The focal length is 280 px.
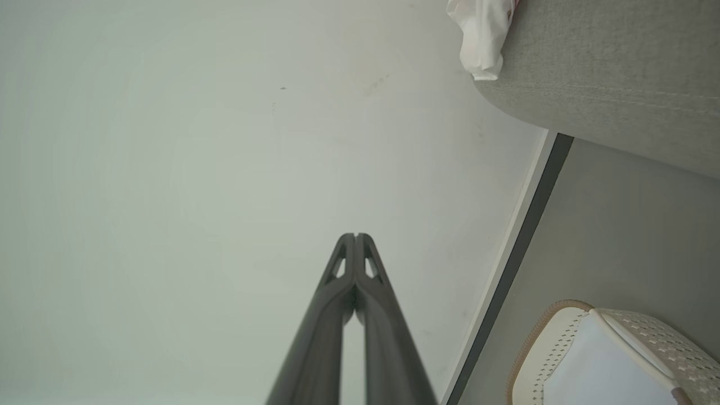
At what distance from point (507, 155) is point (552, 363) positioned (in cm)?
40.5

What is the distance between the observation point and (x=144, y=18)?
1.402ft

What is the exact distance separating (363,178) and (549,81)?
1.251 feet

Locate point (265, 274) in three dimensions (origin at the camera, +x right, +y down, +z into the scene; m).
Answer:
(-0.224, 0.124, 0.667)

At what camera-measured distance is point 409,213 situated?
0.617m

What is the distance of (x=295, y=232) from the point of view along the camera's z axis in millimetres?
621

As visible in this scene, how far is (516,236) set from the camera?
0.650 meters

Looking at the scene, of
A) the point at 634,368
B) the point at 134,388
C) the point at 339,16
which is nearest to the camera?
the point at 634,368

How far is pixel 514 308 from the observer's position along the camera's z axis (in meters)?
0.719

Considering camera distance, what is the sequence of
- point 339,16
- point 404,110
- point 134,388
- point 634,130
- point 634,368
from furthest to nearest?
point 134,388 → point 404,110 → point 339,16 → point 634,368 → point 634,130

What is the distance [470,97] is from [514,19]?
0.292 m

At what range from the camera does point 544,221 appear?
0.635 metres

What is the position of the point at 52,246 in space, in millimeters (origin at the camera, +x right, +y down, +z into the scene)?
(-694, 53, 589)

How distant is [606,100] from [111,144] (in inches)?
28.64

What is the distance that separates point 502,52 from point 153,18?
1.742ft

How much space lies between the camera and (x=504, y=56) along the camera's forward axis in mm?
268

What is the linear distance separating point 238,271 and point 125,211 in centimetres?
26.7

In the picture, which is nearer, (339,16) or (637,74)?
(637,74)

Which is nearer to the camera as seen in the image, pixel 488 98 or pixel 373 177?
pixel 488 98

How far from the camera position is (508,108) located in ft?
1.090

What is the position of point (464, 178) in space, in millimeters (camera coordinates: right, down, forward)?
(230, -98, 587)

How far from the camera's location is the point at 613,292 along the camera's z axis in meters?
0.467

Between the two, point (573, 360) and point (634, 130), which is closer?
point (634, 130)
